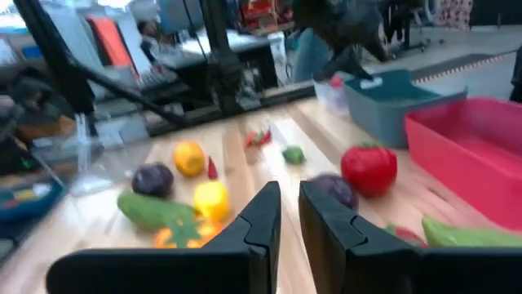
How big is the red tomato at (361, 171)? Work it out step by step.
Physical span ≈ 6.4 cm
Endpoints: (341, 171), (396, 171)
Span in the image = 396 - 341 = 55 px
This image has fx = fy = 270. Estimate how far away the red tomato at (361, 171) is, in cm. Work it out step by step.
Depth = focal length * physical span / span in the image = 270 * 6.4 / 55 = 31.4 cm
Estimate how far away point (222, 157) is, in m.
0.532
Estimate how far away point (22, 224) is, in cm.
45.7
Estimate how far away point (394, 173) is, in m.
0.316
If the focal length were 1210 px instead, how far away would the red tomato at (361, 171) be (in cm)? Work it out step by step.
Depth = focal length * physical span / span in the image = 1210 * 6.4 / 55 = 140.8 cm
